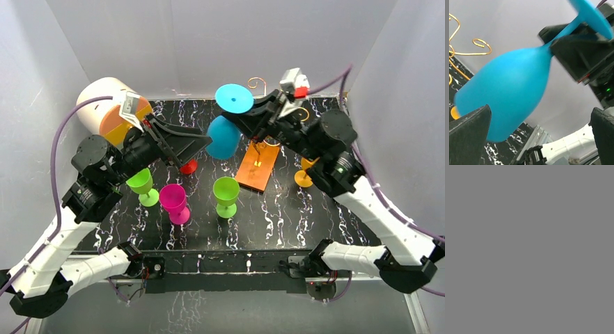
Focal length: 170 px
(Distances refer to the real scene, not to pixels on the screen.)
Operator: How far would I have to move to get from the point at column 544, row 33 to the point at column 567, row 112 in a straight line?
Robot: 69.4 cm
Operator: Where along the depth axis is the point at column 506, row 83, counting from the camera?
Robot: 16.8 cm
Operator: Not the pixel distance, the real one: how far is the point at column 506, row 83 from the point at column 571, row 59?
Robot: 8.0 cm
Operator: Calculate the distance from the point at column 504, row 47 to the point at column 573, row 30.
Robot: 67.8 cm
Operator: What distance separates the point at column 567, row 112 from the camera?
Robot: 82.2 cm
